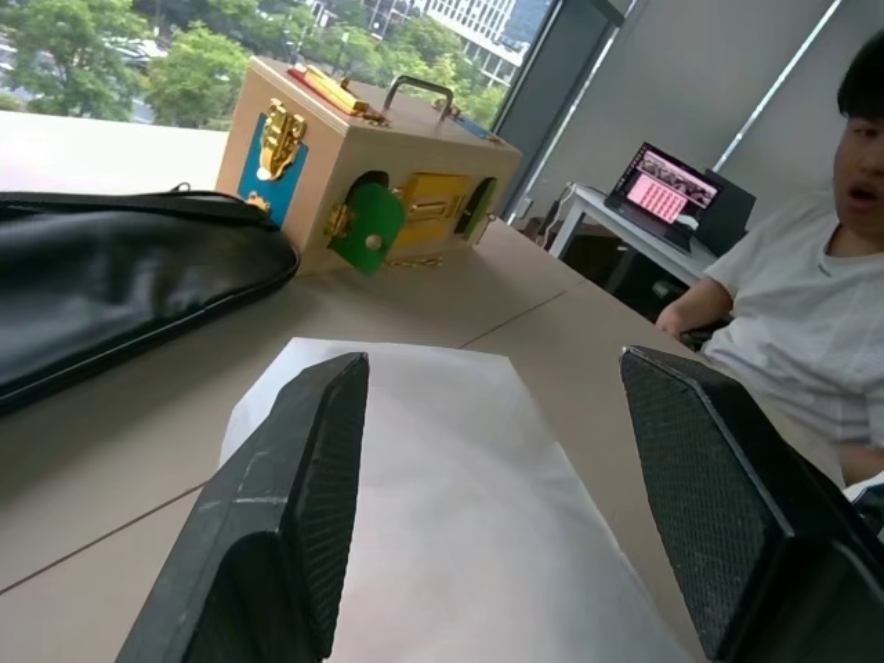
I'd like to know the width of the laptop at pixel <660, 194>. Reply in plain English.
The real-world width of the laptop at pixel <660, 194> is close to 26.8 cm.
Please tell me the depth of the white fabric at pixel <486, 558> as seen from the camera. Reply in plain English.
The white fabric at pixel <486, 558> sits 28.3 cm from the camera.
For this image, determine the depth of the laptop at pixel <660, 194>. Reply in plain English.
Looking through the camera, the laptop at pixel <660, 194> is about 163.5 cm away.
